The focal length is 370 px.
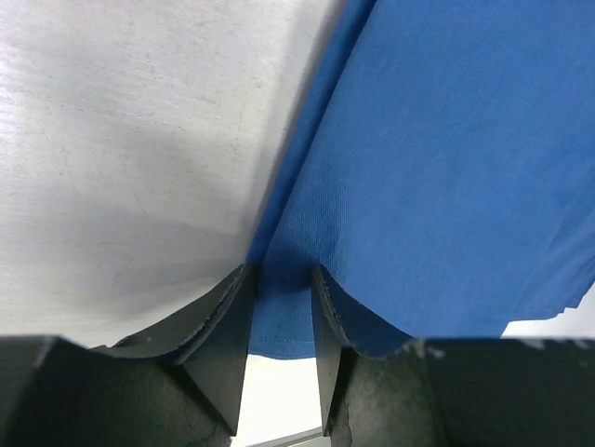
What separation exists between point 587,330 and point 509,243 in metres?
0.407

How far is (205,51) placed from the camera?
10.3 centimetres

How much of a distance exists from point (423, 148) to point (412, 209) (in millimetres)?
28

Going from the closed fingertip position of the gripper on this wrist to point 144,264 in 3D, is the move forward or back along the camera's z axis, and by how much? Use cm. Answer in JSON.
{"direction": "back", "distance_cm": 2.0}

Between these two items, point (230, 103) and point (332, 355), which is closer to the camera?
point (332, 355)

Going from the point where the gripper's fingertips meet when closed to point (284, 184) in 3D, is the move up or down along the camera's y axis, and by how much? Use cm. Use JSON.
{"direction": "up", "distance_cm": 3.3}

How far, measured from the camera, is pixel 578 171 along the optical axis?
21.7 cm

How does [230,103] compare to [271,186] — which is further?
[271,186]

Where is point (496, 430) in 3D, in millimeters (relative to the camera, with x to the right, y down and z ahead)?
(16, 16, 28)

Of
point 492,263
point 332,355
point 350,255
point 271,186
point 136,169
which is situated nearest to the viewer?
point 332,355

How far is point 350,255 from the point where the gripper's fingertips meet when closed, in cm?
3.1

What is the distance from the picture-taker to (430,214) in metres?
0.174

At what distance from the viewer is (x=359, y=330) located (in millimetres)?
80

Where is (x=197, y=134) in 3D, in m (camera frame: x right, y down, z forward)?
(-0.031, -0.029, 0.114)

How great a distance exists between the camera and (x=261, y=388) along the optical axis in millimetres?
205

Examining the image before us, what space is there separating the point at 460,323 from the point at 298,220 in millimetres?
150

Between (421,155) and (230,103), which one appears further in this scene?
(421,155)

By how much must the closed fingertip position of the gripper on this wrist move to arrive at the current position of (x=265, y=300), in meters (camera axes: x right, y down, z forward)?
(-0.008, 0.013, 0.004)

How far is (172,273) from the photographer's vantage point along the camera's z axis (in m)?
0.137

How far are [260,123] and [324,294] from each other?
60mm

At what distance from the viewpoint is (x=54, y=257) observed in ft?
0.371

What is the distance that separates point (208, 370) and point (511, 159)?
17.8 cm

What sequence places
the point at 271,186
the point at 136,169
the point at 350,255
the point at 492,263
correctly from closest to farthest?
the point at 136,169 < the point at 271,186 < the point at 350,255 < the point at 492,263

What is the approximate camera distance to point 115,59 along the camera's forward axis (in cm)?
9.4

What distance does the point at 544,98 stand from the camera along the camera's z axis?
0.170 meters

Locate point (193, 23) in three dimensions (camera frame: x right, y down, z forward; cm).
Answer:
(-2.8, -5.5, 9.8)

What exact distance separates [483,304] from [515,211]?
0.213 feet
